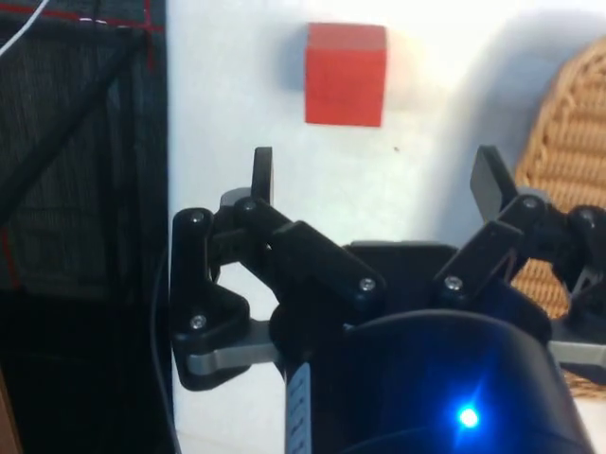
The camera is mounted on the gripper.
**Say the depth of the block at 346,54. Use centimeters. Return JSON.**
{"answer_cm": 33.3}

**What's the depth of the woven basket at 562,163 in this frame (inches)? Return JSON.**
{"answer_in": 16.7}

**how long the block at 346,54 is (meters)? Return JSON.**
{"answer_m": 0.066}

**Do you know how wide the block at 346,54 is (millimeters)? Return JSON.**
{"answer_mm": 46}

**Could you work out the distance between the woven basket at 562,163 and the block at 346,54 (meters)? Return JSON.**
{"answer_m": 0.195}

